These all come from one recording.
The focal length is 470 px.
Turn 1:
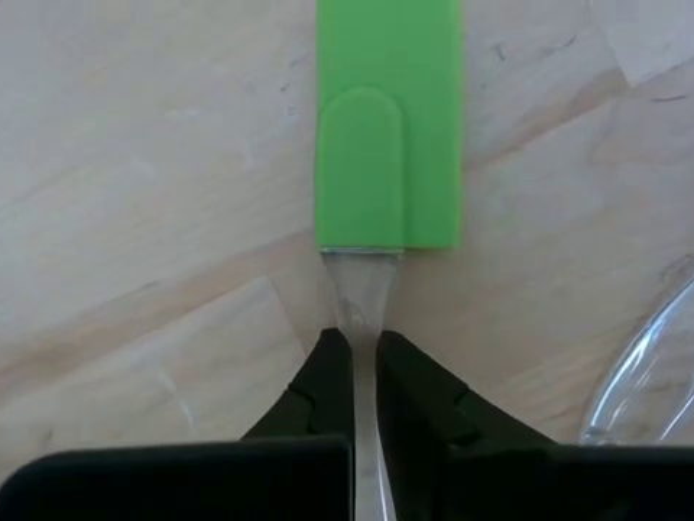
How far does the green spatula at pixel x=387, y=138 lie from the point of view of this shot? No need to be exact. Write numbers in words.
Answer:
Four inches
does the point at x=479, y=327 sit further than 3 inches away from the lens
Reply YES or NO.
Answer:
YES
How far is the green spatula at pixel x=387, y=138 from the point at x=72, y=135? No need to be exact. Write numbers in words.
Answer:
Three inches
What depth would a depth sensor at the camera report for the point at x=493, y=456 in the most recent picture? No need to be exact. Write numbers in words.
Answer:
Two inches
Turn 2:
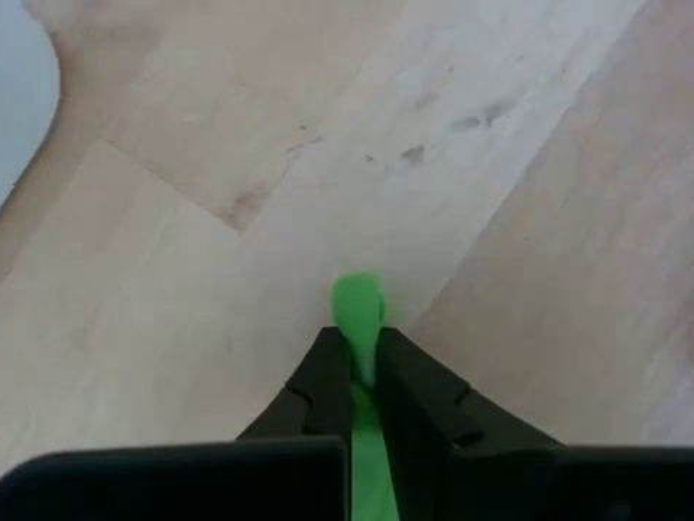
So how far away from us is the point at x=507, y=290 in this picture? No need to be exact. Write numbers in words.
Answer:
Four inches
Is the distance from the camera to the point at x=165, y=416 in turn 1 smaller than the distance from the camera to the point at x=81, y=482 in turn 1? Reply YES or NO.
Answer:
NO
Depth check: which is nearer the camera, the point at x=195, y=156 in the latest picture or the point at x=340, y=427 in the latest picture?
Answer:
The point at x=340, y=427 in the latest picture
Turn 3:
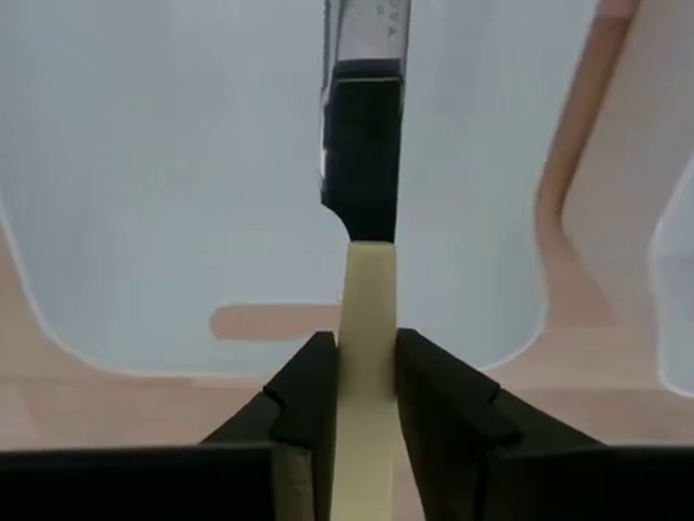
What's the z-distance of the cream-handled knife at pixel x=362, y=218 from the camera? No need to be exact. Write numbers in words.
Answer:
Four inches
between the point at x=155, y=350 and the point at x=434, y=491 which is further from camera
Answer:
The point at x=155, y=350
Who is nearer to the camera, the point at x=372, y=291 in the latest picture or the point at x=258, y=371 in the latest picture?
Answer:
The point at x=372, y=291 in the latest picture
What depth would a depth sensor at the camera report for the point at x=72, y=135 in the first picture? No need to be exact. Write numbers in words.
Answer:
Five inches
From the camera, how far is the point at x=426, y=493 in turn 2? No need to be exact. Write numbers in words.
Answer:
Three inches
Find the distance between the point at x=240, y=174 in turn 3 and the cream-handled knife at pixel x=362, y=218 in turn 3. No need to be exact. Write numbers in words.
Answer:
Four inches
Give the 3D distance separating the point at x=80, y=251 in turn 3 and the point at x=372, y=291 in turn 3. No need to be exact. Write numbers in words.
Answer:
Seven inches
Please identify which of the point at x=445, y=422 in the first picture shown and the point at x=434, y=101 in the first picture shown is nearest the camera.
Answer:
The point at x=445, y=422 in the first picture shown
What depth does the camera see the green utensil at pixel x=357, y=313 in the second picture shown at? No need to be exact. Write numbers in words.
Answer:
Four inches
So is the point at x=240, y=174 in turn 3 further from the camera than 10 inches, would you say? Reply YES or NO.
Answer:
NO
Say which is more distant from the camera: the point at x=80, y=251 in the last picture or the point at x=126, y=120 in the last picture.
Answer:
The point at x=80, y=251 in the last picture
